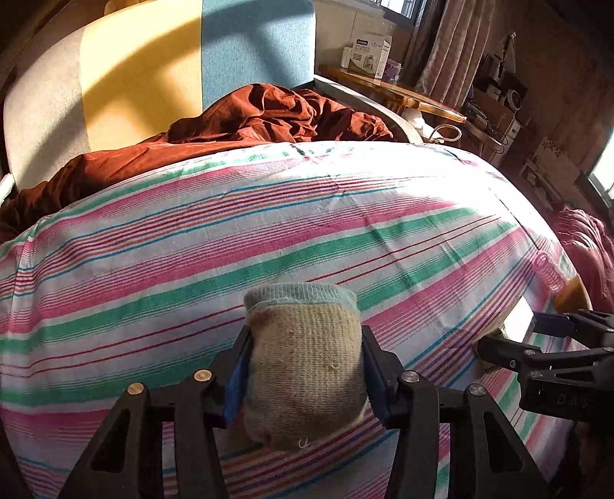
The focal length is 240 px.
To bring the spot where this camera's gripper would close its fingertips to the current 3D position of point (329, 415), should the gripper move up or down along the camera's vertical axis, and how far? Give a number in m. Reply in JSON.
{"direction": "down", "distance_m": 0.021}

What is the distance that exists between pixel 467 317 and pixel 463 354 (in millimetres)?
34

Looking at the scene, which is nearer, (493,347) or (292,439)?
(292,439)

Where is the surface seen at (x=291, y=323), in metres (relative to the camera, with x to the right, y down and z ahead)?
(-0.006, 0.022, 0.092)

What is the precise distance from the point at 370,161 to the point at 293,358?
260 millimetres

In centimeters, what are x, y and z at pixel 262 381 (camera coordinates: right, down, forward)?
(-1.7, 4.4, 8.4)

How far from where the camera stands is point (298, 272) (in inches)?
6.12

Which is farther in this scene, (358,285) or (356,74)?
(356,74)

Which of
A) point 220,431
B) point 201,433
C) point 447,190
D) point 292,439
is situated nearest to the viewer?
point 201,433

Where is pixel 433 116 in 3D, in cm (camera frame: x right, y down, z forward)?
(52.7, -62.9, 71.6)

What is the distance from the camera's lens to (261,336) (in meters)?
0.095

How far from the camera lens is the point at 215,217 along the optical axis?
0.171 metres

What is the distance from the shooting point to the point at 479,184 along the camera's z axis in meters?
0.318

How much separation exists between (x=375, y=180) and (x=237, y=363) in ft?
0.756

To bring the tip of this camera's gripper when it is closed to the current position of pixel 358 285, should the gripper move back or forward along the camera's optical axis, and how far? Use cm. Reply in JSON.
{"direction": "forward", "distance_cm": 2.8}

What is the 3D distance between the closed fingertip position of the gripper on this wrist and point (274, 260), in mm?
54

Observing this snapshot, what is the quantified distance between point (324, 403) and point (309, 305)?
1.59 inches

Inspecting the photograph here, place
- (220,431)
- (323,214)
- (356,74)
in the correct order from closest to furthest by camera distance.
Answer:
1. (220,431)
2. (323,214)
3. (356,74)

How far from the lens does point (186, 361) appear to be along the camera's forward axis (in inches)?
4.33

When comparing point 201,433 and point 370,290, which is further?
point 370,290

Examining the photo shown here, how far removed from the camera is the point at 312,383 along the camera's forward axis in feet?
0.267

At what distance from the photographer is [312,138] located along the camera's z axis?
0.424 m

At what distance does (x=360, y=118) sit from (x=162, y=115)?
0.556m

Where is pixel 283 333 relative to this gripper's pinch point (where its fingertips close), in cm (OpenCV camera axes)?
(-0.9, -0.9, -4.0)

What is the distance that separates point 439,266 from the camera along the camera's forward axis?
18.3 centimetres

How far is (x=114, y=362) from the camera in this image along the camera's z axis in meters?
0.096

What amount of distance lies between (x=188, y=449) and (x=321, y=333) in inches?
2.55
